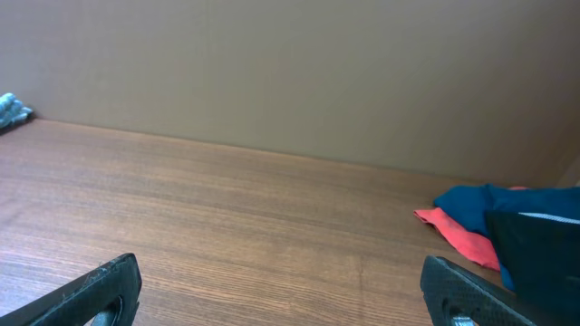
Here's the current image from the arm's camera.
To put the black garment at x=536, y=243 dead centre, is aiming the camera a bit more to the right the correct fix?
A) no B) yes
B
Which side should I shove the black garment at x=536, y=243 from, right or left, so it slides out of the frame across the closer side edge?
A) right B) left
B
